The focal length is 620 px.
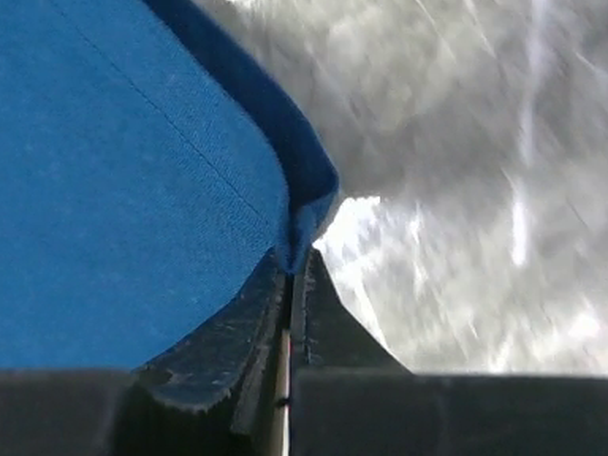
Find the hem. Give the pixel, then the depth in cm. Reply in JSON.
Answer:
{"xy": [198, 27], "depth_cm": 14.9}

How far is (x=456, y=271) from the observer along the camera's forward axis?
16.8 centimetres

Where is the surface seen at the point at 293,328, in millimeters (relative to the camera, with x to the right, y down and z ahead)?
(-2, 15, 98)

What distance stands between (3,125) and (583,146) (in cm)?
15.6

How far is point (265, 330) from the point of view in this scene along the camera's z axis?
0.317ft

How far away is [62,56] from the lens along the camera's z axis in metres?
0.162

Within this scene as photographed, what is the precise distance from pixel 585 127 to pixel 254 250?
92mm

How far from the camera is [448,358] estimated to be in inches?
7.22

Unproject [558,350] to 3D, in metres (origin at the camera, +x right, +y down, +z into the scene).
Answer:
(0.071, 0.034, 0.173)

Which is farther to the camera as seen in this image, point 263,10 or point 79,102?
point 79,102

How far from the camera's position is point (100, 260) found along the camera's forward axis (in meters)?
0.195

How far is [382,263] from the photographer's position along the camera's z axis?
172 mm

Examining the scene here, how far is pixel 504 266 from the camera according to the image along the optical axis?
0.537 ft

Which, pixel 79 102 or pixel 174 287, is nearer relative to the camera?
pixel 79 102

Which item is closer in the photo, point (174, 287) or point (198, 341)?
point (198, 341)

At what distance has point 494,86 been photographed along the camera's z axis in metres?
0.140

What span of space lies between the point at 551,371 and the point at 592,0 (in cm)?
10.3

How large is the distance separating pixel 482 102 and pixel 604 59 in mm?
27
